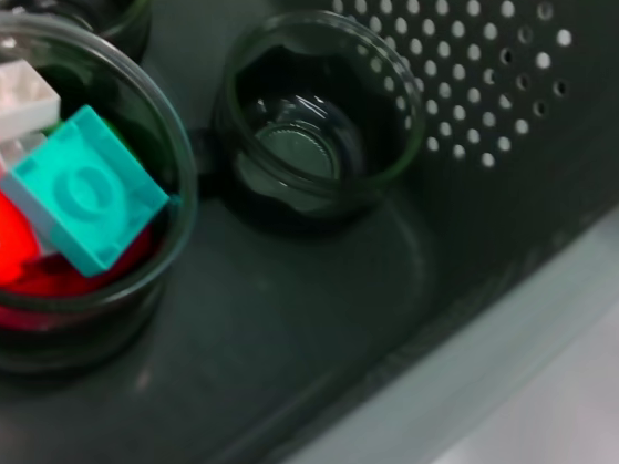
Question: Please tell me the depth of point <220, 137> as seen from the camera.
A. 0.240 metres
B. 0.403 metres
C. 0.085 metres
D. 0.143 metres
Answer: A. 0.240 metres

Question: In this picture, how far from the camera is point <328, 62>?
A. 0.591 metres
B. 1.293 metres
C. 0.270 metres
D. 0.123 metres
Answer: C. 0.270 metres

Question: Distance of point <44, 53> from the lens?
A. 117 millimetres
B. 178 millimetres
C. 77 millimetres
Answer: B. 178 millimetres

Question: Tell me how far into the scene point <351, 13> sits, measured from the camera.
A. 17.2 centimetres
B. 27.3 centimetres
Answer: B. 27.3 centimetres

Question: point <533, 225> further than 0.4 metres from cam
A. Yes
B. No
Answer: B. No

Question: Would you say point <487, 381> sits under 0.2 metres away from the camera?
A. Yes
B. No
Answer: A. Yes

